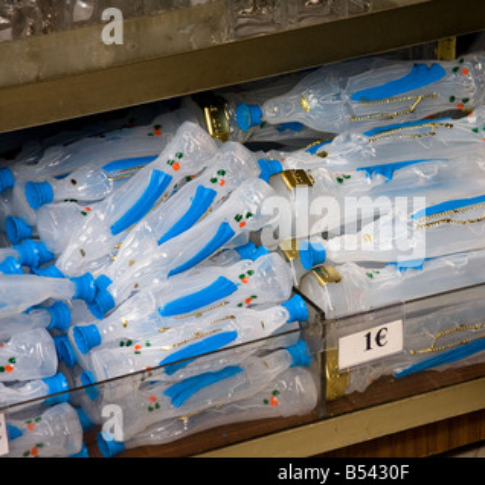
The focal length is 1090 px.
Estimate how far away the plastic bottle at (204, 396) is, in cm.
199.3
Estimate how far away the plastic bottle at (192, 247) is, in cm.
207.6
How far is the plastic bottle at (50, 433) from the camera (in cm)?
187.2
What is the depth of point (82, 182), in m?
2.199
